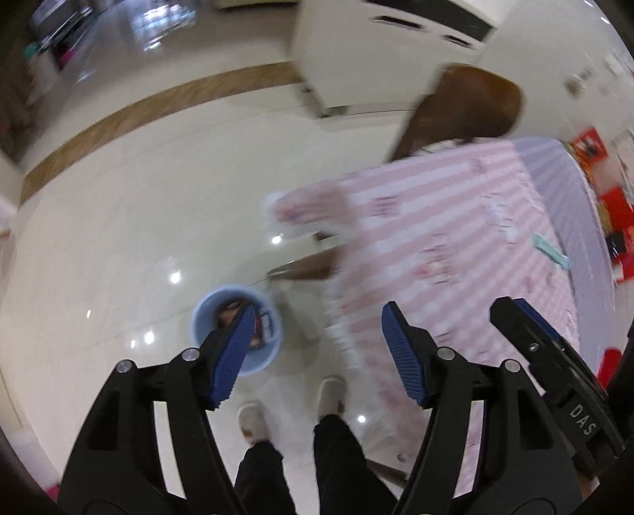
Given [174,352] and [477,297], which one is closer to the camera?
[477,297]

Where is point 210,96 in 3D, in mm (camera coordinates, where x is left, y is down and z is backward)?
(584, -795, -1054)

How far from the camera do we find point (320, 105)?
1181 millimetres

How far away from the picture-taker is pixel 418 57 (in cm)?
86.7

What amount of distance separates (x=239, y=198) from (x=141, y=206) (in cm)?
44.0

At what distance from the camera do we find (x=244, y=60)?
120.1 centimetres

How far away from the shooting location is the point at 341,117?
1.19 m

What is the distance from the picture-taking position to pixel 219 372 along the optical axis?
0.235ft

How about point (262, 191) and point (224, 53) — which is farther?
point (224, 53)

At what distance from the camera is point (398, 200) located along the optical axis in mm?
224

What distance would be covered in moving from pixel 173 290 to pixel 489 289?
0.91 metres

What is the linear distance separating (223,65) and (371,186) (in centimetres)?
156.1

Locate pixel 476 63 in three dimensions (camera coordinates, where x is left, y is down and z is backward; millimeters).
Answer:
(-942, -1078, -915)

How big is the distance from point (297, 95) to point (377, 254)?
4.209 feet

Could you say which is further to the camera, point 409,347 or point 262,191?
point 262,191

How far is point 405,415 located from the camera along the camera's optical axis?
0.20m

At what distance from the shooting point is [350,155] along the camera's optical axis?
3.655 ft

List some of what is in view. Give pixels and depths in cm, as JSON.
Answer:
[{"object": "brown chair", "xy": [468, 103], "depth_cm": 28.4}, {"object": "white cabinet", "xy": [356, 51], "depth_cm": 77.6}, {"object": "light blue bin", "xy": [206, 318], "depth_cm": 63.9}]
